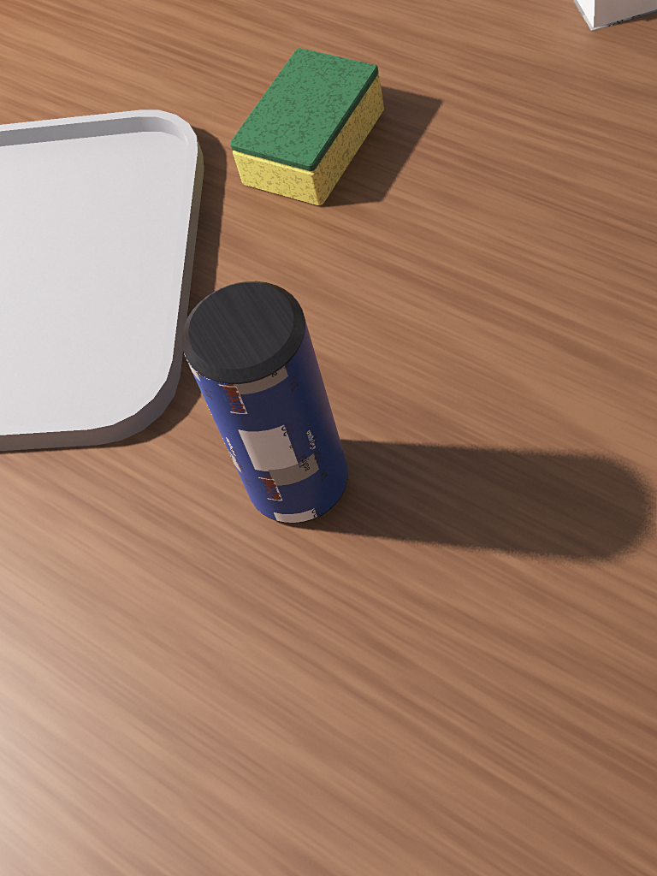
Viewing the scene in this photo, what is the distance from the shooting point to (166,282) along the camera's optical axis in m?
0.668

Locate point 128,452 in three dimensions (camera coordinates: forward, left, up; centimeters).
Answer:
(61.3, 10.8, -0.8)

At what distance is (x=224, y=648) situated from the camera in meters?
0.544

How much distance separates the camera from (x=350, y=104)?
67.5 cm

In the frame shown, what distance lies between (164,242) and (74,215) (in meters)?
0.068

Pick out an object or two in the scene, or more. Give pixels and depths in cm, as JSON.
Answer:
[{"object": "sponge", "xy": [308, 126], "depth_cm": 67.1}]

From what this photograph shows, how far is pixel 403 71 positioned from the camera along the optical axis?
28.94 inches

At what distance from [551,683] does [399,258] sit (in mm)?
264

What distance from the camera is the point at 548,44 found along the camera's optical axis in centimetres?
72.6

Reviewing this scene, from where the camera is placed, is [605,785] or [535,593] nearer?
[605,785]

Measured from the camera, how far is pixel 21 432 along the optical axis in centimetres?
61.1

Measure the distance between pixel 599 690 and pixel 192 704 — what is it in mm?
186

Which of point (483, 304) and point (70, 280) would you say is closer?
point (483, 304)

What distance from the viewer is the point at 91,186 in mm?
720

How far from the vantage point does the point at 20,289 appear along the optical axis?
684 mm

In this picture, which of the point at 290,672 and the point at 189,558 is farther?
the point at 189,558

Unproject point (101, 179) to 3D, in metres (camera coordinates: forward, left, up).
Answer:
(0.723, 0.145, 0.165)

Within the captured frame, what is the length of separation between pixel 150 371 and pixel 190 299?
5.5cm
